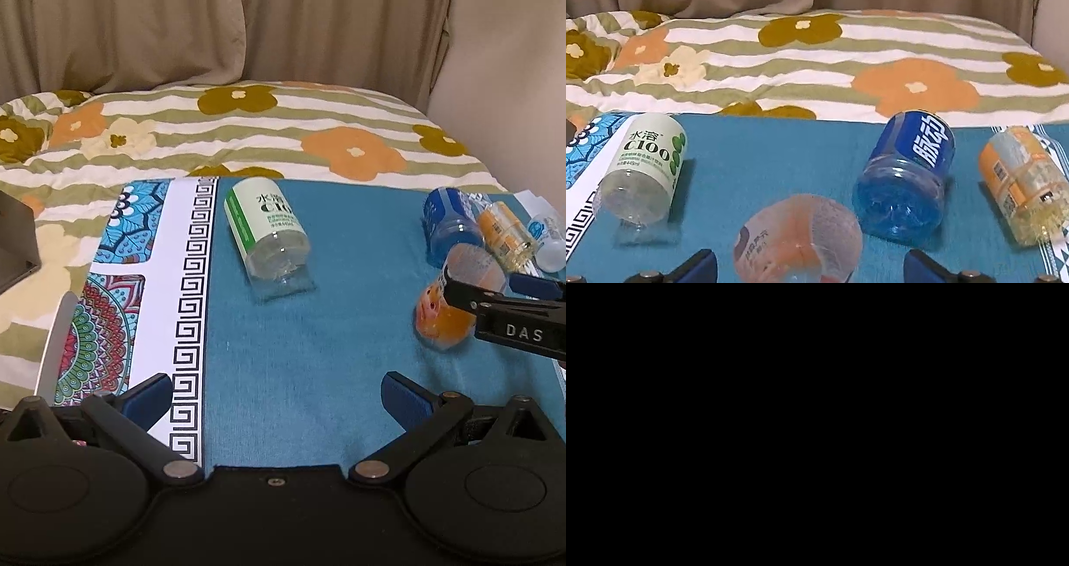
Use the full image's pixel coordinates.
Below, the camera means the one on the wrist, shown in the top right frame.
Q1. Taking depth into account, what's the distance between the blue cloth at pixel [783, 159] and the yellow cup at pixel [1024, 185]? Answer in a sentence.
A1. I get 0.213 m.

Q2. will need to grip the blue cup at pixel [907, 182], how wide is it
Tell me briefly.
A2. 0.059 m wide.

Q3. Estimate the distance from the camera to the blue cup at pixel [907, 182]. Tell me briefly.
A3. 0.222 m from the camera.

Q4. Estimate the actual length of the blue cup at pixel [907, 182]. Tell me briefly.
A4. Best guess, 0.103 m.

